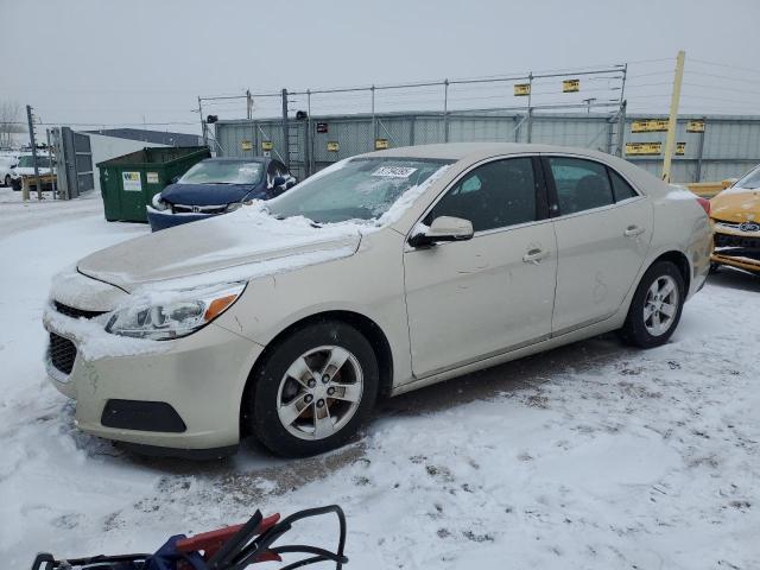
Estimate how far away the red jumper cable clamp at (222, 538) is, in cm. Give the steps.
Edges: (179, 553), (280, 515)
Actual size ≈ 29.2 cm
Apparent size = √((280 - 179)² + (553 - 515)²) = 108 px
Focal length ≈ 620 px
Distance from the camera = focal length × actual size / apparent size = 620 × 29.2 / 108 = 167.6 cm
